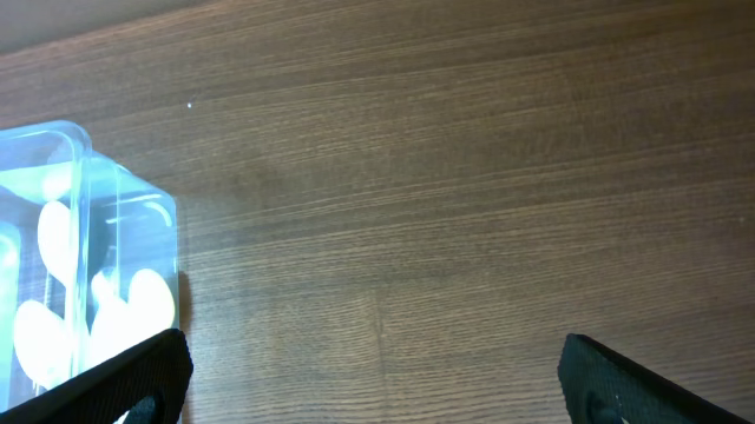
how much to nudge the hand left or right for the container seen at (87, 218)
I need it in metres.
left 0.155 m
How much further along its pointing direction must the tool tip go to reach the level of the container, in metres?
about 0.111 m
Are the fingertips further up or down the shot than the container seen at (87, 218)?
down
